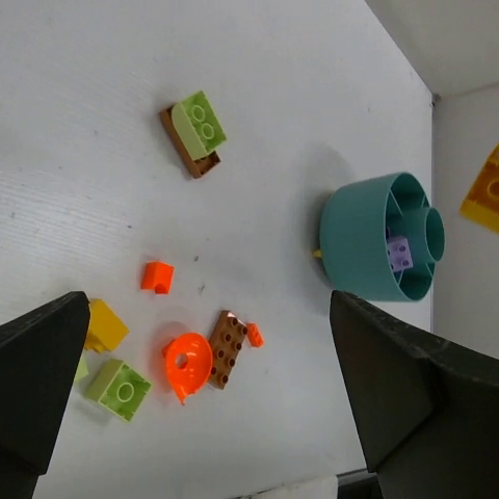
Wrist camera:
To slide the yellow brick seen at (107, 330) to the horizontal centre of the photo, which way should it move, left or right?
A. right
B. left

A

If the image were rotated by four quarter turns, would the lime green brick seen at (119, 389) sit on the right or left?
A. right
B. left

B

